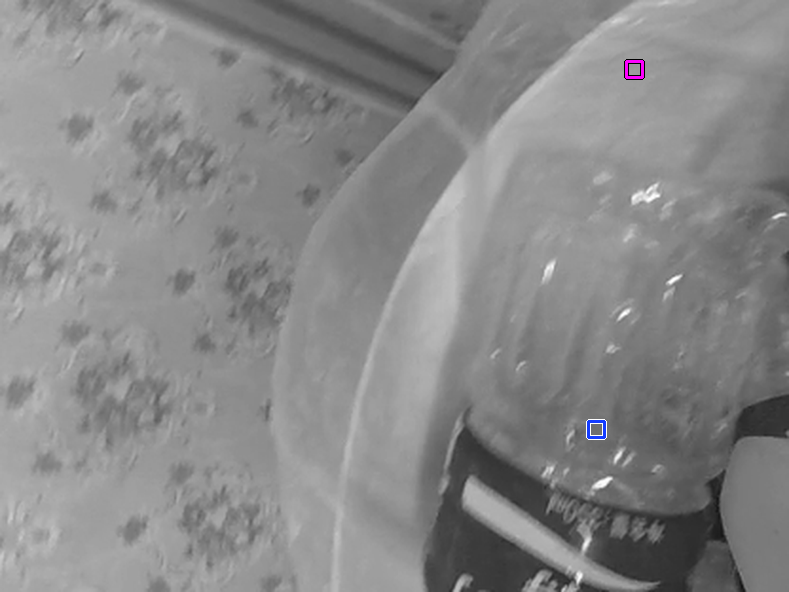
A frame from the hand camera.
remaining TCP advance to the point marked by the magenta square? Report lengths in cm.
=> 10.7
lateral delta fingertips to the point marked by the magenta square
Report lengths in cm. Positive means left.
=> -6.8
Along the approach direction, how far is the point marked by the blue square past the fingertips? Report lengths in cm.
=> 6.0
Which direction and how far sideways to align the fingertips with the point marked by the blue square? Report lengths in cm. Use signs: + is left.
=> -5.5
